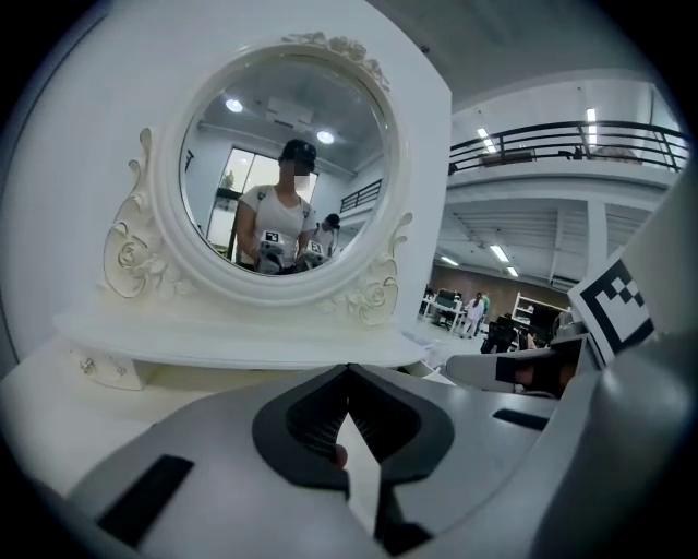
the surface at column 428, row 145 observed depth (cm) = 42.1
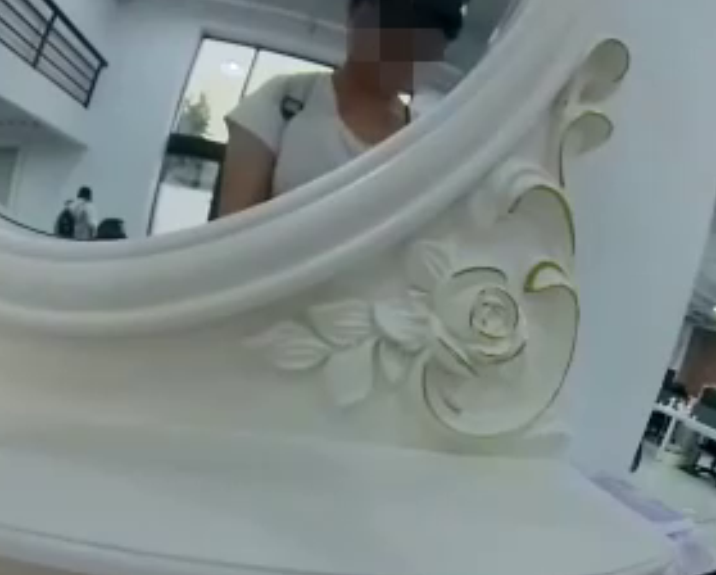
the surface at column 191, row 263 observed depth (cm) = 20.7
